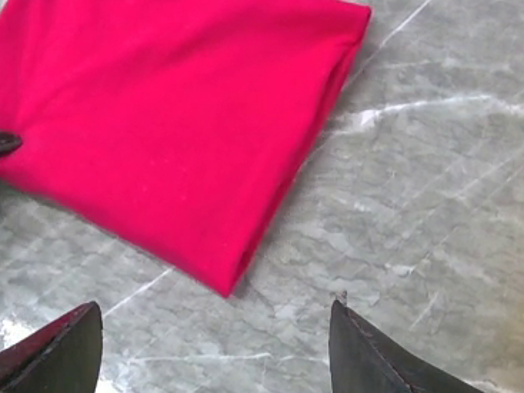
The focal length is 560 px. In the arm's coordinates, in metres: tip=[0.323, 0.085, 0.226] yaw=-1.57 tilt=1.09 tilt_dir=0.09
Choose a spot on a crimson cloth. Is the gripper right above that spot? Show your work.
Crimson cloth: at (166, 79)
Going straight down, the gripper lands at: (285, 348)
Gap right in the image ≈ -0.077 m
Gap up in the image ≈ 0.182 m
Image right, in the arm's axes = (cos(yaw), sin(yaw)) = (cos(-1.57), sin(-1.57)) = (0.001, -1.000)
Image up, in the arm's axes = (-sin(yaw), cos(yaw)) = (1.000, 0.001)
Move = gap right × image right + gap up × image up = -0.077 × (0.001, -1.000) + 0.182 × (1.000, 0.001) = (0.182, 0.077) m
Goal = tip + move = (0.323, 0.085) + (0.182, 0.077) = (0.505, 0.162) m
Length of the move = √(0.182² + 0.077²) = 0.198 m
Lined up (within 0.02 m)? 0.198 ≥ 0.02, so no
